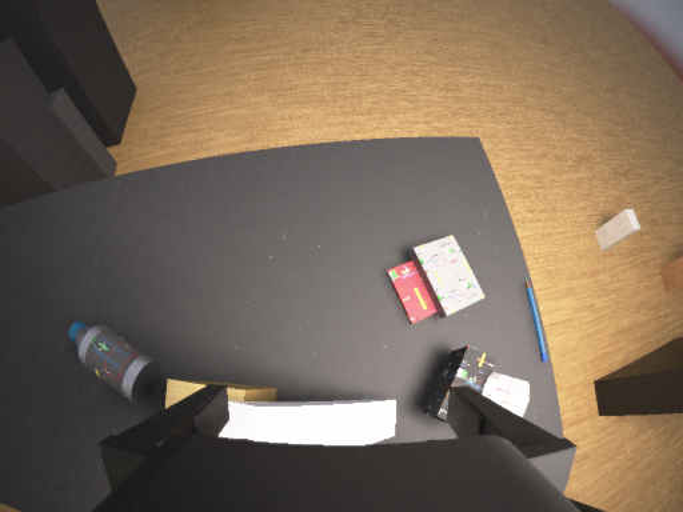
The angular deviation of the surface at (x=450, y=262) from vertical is 79°.
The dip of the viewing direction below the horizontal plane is 68°.
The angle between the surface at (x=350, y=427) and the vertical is 33°.
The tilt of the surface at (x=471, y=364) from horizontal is 0°.
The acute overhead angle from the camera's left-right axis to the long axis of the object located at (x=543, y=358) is 83°.
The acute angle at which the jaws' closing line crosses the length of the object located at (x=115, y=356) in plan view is 22°.
